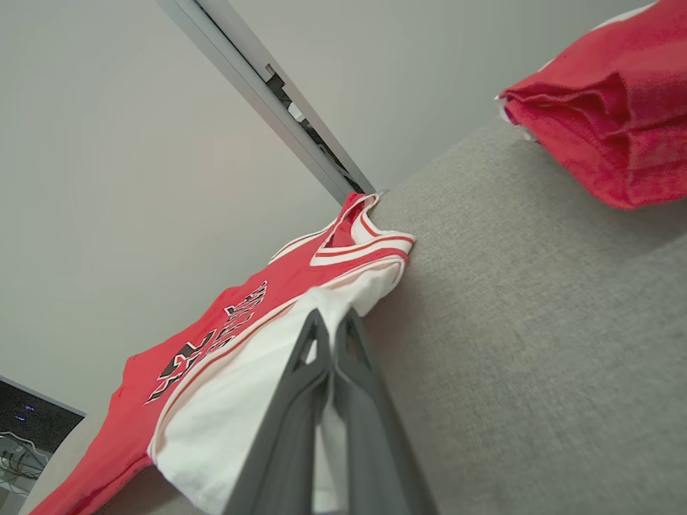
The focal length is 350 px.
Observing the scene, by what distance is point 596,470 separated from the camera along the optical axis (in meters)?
0.09

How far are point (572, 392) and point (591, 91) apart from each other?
11.3 centimetres

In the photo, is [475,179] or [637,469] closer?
[637,469]

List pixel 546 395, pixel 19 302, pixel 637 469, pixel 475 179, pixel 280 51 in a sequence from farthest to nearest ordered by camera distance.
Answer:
1. pixel 19 302
2. pixel 280 51
3. pixel 475 179
4. pixel 546 395
5. pixel 637 469

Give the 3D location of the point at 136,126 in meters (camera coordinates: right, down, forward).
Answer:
(-0.328, -0.208, 0.559)

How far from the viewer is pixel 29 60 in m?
0.50

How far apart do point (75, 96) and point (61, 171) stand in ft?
0.45

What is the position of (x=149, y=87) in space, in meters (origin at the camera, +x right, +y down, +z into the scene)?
(-0.291, -0.254, 0.532)

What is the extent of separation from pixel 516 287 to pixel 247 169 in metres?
0.53

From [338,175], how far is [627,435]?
1.840 feet

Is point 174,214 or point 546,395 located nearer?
point 546,395

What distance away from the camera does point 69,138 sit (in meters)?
0.56

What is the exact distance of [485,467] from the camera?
10.7 centimetres

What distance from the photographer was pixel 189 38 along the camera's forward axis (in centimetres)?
50.1

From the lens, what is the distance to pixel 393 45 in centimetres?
51.6

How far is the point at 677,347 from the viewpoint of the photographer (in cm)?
9.9

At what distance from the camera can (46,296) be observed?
29.09 inches

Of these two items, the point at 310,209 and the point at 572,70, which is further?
the point at 310,209

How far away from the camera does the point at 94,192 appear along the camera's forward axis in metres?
0.61

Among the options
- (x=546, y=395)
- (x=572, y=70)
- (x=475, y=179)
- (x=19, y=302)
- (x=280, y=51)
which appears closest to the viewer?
(x=546, y=395)

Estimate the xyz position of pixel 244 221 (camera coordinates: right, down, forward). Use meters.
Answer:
(-0.182, -0.066, 0.649)

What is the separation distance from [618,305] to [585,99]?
87mm

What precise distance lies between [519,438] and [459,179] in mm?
183
